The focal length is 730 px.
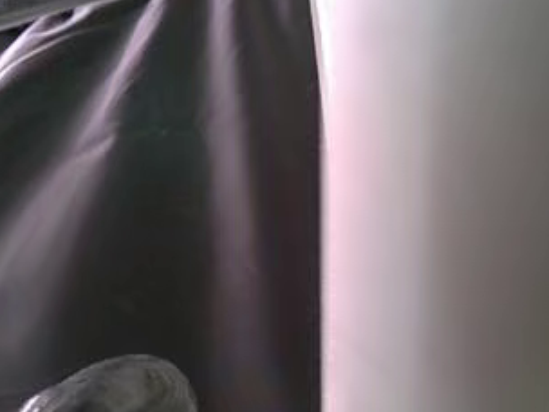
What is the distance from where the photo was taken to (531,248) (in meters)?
0.063

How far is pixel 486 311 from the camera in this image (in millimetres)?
65

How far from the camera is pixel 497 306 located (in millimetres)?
65

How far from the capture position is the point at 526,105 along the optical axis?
0.062 meters

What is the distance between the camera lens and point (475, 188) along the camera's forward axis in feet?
0.216

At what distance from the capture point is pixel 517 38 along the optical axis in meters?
0.061

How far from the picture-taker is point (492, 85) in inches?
2.41

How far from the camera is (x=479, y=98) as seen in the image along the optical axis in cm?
6.2
